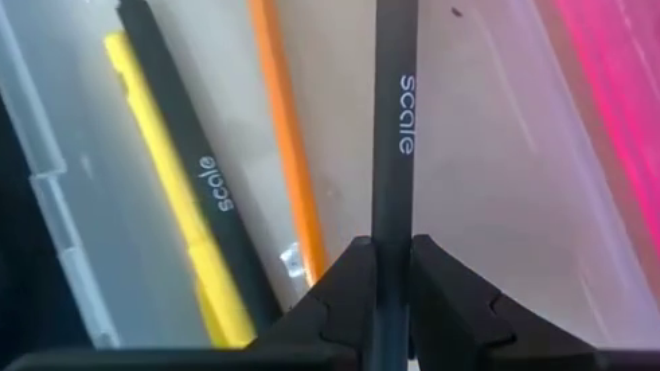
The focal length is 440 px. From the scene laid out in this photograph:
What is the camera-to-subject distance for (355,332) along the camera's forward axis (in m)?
0.06

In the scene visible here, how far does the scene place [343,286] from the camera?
0.07 meters

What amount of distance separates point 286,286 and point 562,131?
8.5cm

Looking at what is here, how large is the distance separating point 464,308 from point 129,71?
114 millimetres

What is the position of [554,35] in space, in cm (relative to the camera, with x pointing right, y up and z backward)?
(5.0, 3.3, -9.4)

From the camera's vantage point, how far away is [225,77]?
130 millimetres

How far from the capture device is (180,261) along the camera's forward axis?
0.451 feet

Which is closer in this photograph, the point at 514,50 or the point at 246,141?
the point at 514,50

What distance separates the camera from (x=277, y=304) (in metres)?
0.13

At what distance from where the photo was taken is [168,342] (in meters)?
0.13

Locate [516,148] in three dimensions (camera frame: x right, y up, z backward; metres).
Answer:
(0.044, 0.009, -0.101)

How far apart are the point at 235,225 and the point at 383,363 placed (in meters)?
0.06

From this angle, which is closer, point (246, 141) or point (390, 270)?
point (390, 270)

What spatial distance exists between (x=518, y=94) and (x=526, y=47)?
11 millimetres

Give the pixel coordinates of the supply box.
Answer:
(7, 92)

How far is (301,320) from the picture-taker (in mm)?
64

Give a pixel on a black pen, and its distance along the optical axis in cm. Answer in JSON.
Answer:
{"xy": [391, 104], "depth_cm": 9.4}

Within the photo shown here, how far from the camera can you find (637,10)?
0.09 m

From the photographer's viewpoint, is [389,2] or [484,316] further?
[389,2]
